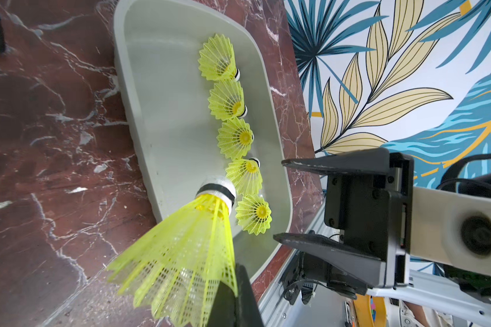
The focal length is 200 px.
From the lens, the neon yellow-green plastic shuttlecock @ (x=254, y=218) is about 36 centimetres away.
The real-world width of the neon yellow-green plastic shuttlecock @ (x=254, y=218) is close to 6 centimetres.
